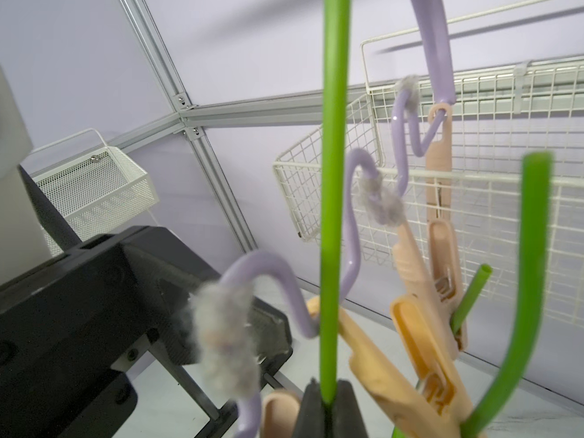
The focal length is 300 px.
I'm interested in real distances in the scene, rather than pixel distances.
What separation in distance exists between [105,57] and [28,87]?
0.412 feet

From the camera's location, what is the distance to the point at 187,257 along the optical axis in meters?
0.127

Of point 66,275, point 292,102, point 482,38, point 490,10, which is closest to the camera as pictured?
point 66,275

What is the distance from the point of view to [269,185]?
63.1 cm

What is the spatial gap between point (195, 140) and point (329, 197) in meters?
0.693

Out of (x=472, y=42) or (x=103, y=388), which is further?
(x=472, y=42)

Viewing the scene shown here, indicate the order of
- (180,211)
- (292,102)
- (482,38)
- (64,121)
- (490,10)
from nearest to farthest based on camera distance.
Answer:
(490,10), (482,38), (292,102), (64,121), (180,211)

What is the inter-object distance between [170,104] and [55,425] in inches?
25.43

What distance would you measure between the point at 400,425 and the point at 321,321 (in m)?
0.045

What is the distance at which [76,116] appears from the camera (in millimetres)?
573

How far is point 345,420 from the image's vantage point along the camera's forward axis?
0.238 feet

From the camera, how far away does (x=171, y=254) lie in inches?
5.03

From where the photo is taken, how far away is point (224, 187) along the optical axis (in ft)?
2.503

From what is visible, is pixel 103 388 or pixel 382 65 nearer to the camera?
pixel 103 388

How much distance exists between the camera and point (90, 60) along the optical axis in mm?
575

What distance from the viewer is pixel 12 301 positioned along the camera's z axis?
104mm

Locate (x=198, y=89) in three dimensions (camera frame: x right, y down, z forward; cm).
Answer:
(-17.9, -23.5, 61.6)

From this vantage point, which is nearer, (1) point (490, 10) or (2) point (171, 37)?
(1) point (490, 10)

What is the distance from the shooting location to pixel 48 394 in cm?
11.6

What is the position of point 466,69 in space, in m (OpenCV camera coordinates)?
(0.161, -0.128, 0.260)

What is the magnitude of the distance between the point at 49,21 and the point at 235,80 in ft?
0.999

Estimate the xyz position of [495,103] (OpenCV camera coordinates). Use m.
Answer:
(0.171, -0.090, 0.235)

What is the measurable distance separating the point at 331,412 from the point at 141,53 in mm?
707
